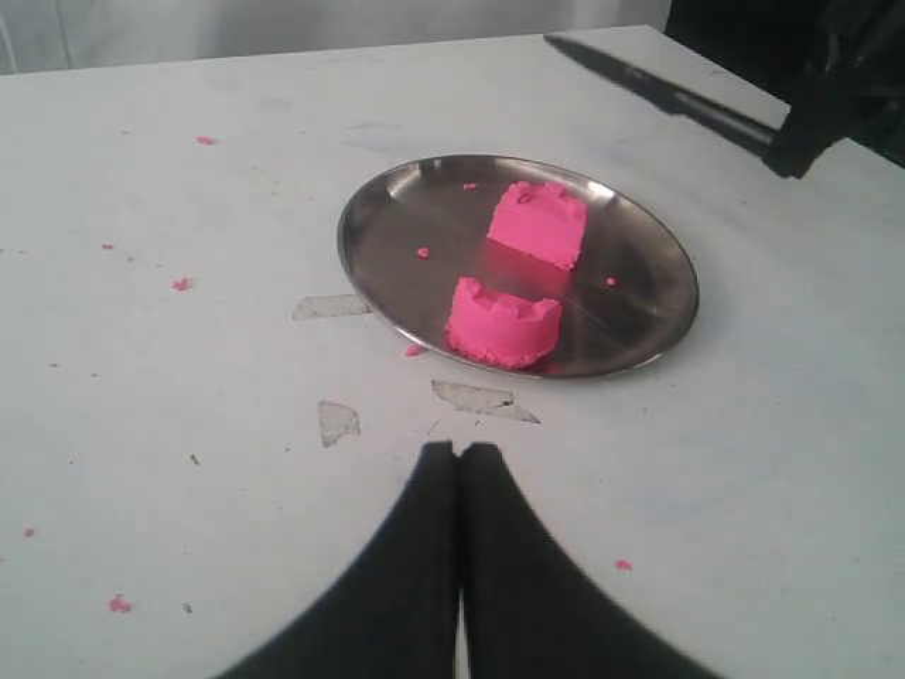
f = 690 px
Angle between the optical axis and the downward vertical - 47 deg
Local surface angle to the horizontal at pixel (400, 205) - 12 deg
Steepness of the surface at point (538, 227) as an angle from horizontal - 89 deg
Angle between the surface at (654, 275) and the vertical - 74 deg
